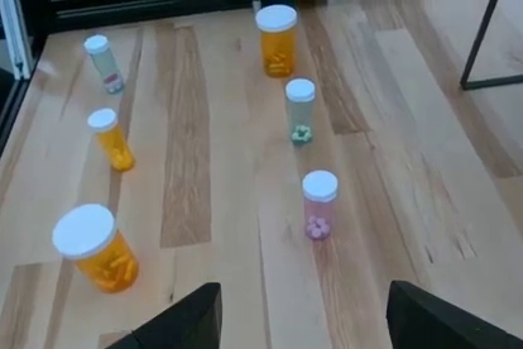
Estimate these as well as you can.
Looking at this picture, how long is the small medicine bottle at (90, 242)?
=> close to 2.9 in
